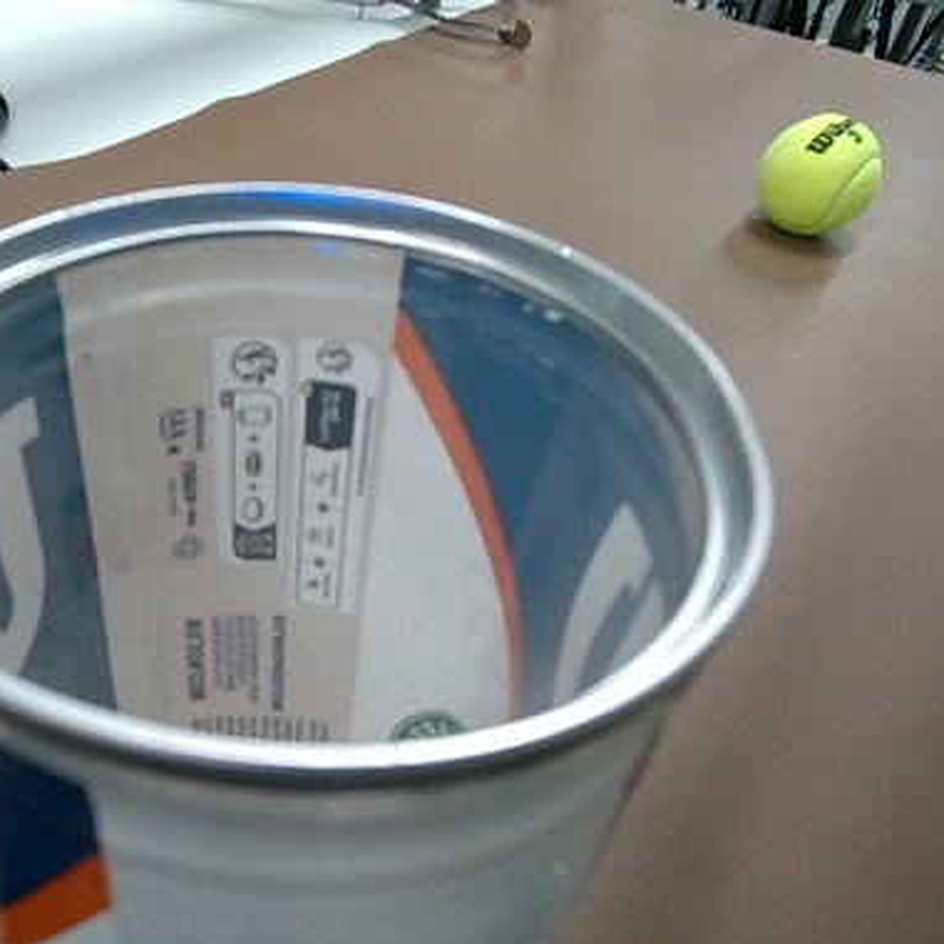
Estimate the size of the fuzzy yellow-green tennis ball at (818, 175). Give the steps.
Physical span ≈ 6.9 cm
Opposite edges: (761, 175), (880, 175)
Span in pixels = 880 − 761 = 119 px
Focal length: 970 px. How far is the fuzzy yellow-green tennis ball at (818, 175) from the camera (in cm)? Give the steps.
Distance from the camera = focal length × physical span ÷ span in pixels = 970 × 6.9 ÷ 119 = 56.2 cm
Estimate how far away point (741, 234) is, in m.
0.60
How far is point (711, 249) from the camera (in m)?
0.58
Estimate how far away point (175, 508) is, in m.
0.14
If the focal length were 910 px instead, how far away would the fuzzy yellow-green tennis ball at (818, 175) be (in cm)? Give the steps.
Distance from the camera = focal length × physical span ÷ span in pixels = 910 × 6.9 ÷ 119 = 52.8 cm
